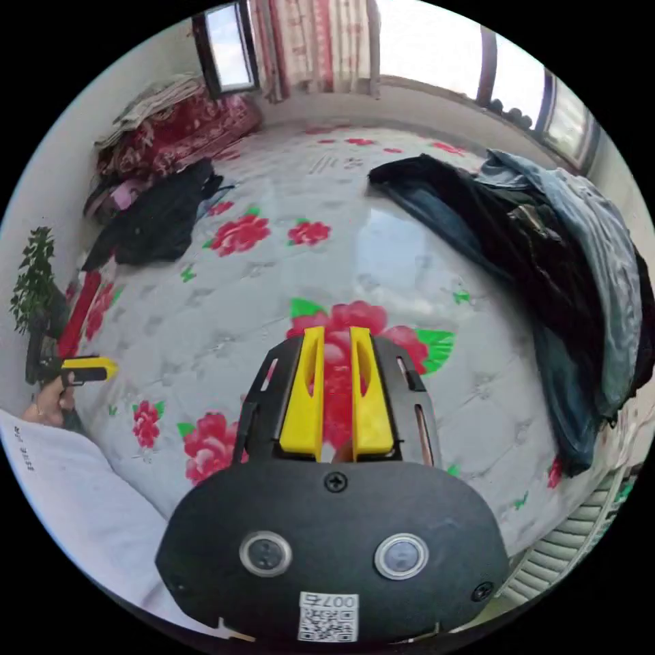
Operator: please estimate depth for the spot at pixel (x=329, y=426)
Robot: roughly 0.204 m
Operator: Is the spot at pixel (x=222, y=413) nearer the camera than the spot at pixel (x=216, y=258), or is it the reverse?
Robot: the spot at pixel (x=222, y=413)
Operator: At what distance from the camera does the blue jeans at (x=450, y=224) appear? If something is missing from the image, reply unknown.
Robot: roughly 0.293 m
